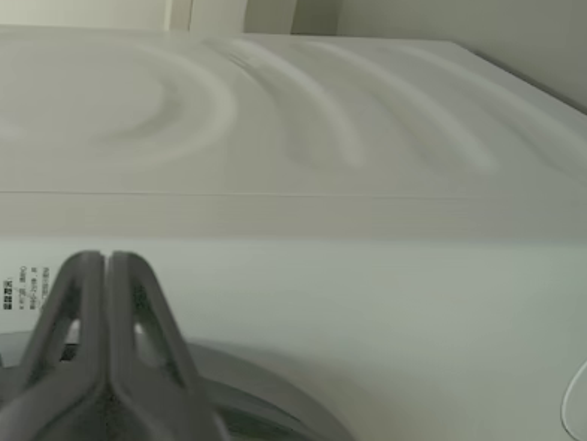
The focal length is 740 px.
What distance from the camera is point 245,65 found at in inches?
25.91

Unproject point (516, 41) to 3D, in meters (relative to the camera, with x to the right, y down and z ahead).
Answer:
(0.199, -0.168, 0.741)

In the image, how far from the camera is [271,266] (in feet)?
1.362

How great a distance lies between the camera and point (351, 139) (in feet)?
1.797

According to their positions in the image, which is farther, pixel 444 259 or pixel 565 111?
pixel 565 111

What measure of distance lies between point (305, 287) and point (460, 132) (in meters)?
0.219

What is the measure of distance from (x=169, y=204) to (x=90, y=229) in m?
0.056

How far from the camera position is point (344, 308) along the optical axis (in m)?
0.443

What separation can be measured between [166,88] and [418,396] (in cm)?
28.5

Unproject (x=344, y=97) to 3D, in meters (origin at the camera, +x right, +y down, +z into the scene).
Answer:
(0.039, -0.100, 0.615)

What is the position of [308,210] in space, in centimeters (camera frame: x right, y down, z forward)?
(0.7, -0.7, 44.9)

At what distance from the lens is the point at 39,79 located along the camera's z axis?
1.843 feet

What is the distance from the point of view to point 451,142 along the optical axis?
1.864 ft

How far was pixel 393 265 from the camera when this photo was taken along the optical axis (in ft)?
1.439

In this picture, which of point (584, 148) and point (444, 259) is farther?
point (584, 148)

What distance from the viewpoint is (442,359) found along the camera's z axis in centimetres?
48.2

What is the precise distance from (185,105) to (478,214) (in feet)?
0.713

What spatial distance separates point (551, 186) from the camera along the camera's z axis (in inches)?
20.88

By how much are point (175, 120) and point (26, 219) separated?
175 mm

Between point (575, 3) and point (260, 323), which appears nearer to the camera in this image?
point (260, 323)

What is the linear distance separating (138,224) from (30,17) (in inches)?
31.04
